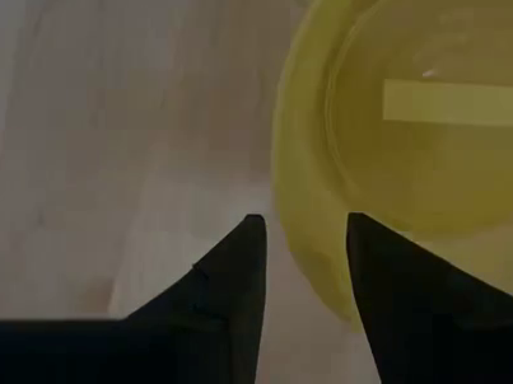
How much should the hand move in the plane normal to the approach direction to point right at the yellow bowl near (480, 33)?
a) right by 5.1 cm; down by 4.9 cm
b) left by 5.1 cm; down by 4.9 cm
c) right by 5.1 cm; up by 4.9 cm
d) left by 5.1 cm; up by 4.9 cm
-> c
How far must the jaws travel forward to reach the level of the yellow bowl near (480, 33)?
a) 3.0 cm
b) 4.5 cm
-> a
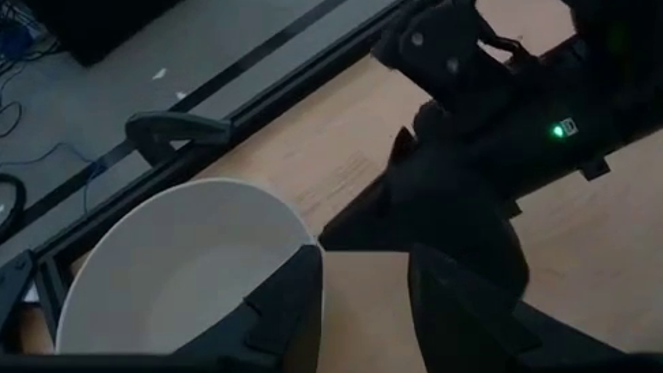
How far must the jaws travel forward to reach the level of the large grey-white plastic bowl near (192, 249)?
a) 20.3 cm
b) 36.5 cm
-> a
